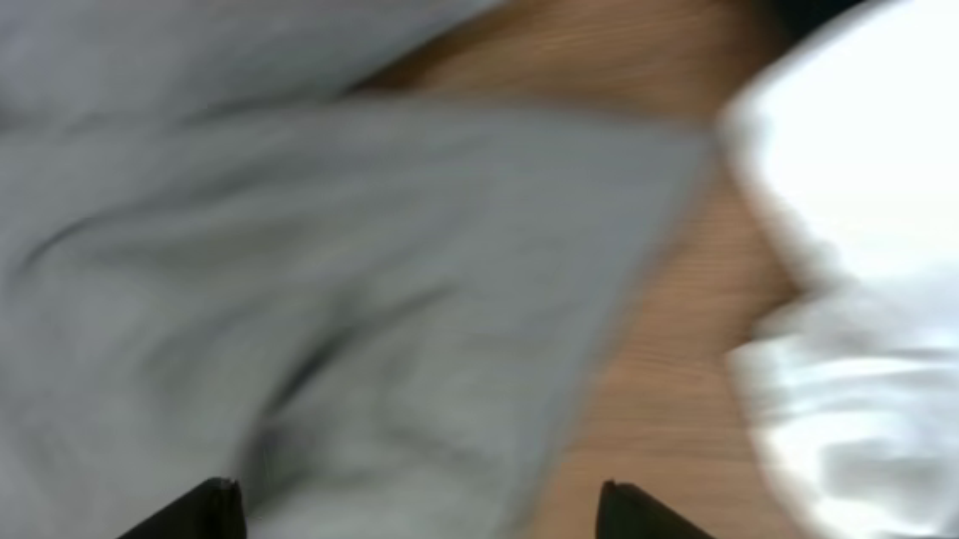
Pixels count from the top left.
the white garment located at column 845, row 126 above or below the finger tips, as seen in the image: above
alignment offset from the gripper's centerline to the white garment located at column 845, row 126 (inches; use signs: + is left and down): -4, -2
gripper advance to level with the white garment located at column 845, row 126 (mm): 68
